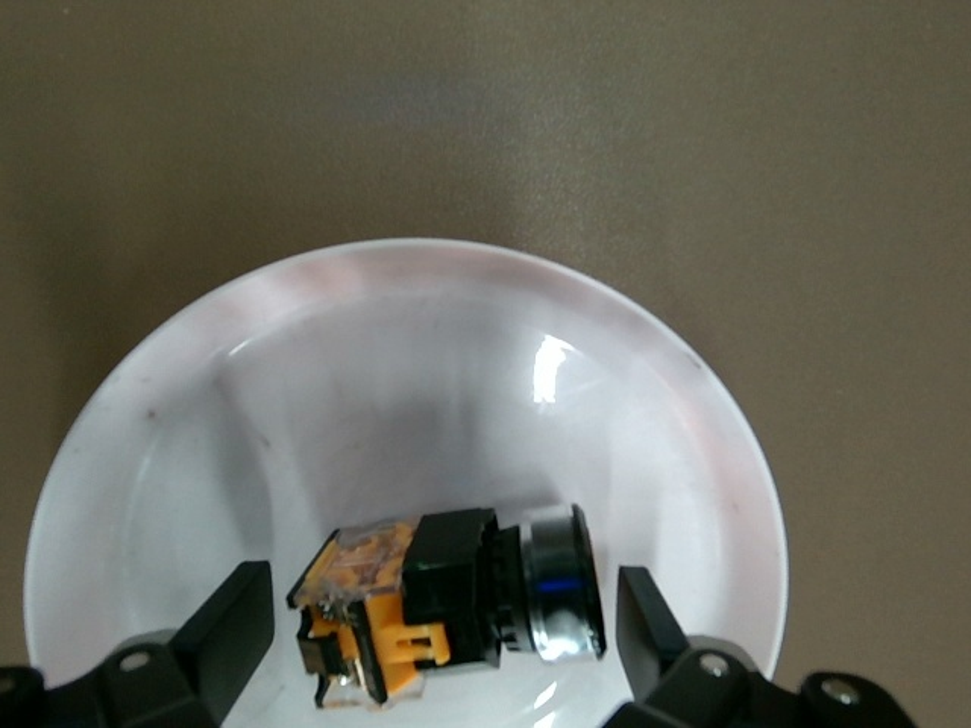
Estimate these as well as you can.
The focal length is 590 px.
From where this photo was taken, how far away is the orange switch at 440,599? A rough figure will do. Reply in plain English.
The z-distance from the camera to the orange switch at 440,599 is 0.12 metres.
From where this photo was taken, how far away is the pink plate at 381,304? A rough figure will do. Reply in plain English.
The z-distance from the camera to the pink plate at 381,304 is 0.14 metres.
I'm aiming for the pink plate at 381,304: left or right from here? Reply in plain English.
Relative to the gripper, the pink plate at 381,304 is on the left.
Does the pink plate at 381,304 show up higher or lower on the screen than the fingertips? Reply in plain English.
The pink plate at 381,304 is higher in the photo.
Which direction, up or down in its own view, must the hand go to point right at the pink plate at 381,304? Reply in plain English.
From the wrist cam's viewpoint, getting the tool on the pink plate at 381,304 means going up.
